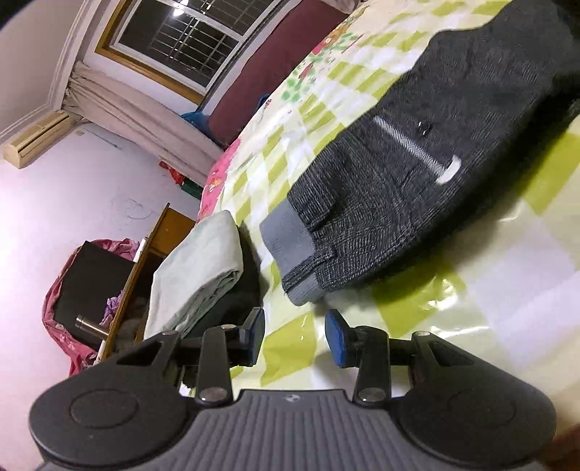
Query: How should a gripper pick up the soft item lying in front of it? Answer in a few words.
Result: Pinch a raised fold and lift
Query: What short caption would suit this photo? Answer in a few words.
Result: Gripper approaching a dark grey garment
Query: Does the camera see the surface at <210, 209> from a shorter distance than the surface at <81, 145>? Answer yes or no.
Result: yes
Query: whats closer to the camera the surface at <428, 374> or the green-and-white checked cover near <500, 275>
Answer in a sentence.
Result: Out of the surface at <428, 374> and the green-and-white checked cover near <500, 275>, closest to the camera is the surface at <428, 374>.
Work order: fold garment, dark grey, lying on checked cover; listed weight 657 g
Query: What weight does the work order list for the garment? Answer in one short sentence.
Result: The work order lists the garment's weight as 657 g.
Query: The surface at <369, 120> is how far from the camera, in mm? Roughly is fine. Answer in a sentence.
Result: The camera sees the surface at <369, 120> at a depth of 226 millimeters.
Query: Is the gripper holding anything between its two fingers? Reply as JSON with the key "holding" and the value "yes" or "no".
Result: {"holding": "no"}
